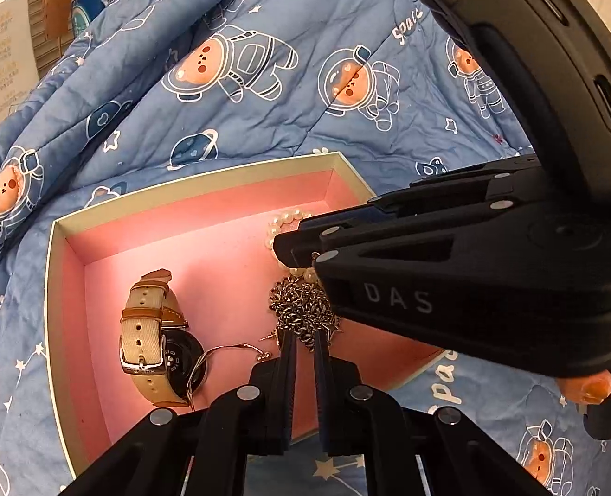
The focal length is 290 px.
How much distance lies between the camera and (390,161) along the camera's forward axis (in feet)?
0.938

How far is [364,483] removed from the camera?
0.110 meters

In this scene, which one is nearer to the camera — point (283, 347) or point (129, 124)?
point (283, 347)

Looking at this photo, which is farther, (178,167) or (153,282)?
(178,167)

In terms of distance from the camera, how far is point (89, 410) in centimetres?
9.4

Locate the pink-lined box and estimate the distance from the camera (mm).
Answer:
(196,178), 157 mm

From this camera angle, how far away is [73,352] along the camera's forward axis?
10.3cm

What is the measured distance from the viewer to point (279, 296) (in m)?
0.169

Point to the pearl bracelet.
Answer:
(282, 222)

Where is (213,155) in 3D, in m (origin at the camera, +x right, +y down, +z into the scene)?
(-0.083, -0.085, 0.239)

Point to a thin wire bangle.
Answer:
[233,349]

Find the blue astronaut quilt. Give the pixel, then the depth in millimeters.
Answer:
[261,69], 208 millimeters

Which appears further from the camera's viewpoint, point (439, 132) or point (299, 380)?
point (439, 132)

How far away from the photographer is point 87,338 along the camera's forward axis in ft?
0.420

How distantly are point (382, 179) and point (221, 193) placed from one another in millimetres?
158

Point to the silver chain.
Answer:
(303, 308)

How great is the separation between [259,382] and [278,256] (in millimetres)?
75

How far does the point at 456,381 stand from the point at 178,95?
0.300 m

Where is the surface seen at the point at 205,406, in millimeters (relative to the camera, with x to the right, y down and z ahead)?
(-52, 82, 125)

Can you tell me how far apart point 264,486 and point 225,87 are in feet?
0.909

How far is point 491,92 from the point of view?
11.72 inches

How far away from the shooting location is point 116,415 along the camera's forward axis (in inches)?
4.28
